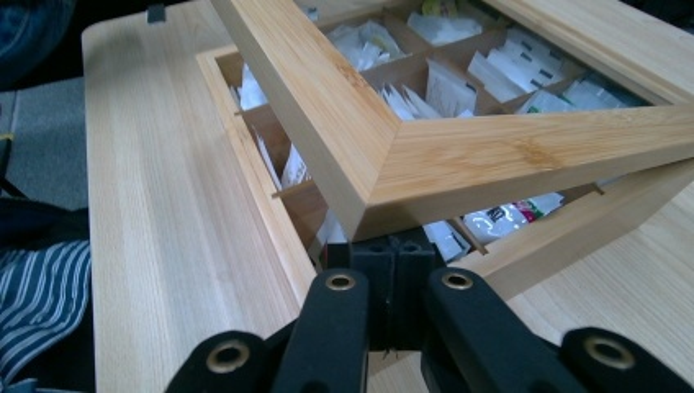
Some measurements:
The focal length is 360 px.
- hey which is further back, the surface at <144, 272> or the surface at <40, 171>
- The surface at <40, 171>.
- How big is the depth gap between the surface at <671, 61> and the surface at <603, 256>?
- Around 121 mm.
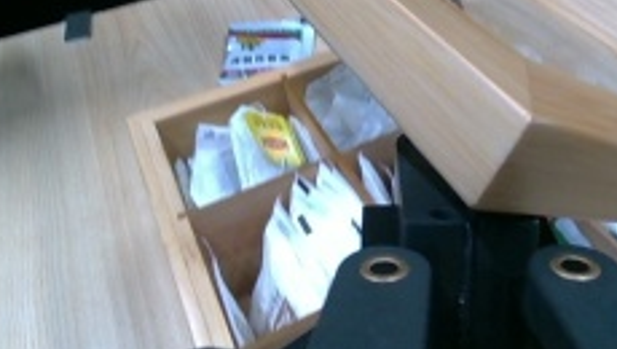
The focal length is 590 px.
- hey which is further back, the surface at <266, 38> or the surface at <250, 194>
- The surface at <266, 38>.
